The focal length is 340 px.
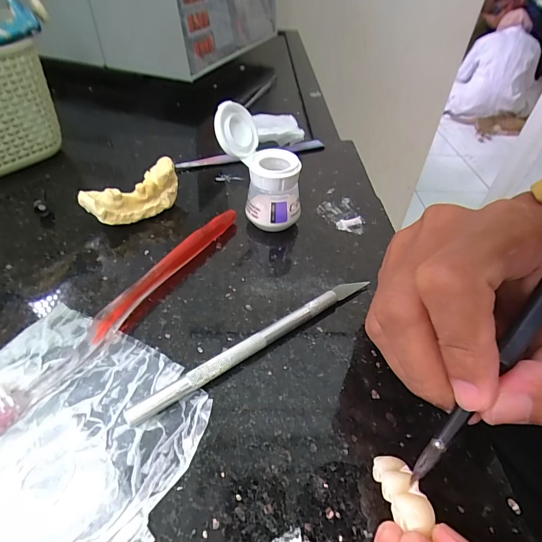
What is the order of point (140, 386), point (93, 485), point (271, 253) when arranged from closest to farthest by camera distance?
point (93, 485)
point (140, 386)
point (271, 253)

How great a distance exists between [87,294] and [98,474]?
0.319ft

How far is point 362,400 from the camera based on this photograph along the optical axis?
15.5 centimetres

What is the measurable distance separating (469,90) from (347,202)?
8.749 ft

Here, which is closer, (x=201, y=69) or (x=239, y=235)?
(x=239, y=235)

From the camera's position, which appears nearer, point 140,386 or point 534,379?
point 534,379

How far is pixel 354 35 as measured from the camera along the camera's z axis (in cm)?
63.5

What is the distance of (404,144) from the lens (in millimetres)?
1087

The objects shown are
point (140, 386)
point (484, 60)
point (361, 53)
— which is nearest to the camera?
point (140, 386)

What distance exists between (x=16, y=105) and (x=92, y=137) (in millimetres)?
236

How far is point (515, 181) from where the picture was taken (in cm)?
126.6

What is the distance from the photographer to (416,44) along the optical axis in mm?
812

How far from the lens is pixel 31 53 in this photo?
25.1 cm

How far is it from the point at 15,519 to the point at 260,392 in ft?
0.32

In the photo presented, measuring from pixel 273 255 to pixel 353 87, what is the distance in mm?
719

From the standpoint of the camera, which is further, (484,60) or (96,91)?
(484,60)

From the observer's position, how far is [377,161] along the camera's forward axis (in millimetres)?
1088

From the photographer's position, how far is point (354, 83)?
2.537 feet

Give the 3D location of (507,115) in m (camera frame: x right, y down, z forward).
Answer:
(1.536, -1.006, 2.238)

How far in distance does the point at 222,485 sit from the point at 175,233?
18.0 centimetres

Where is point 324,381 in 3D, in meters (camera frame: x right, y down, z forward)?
(0.025, 0.052, 0.160)

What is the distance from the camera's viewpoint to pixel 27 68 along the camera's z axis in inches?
9.84

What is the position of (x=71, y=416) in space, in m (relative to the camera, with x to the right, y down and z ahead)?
(-0.084, 0.061, 0.145)
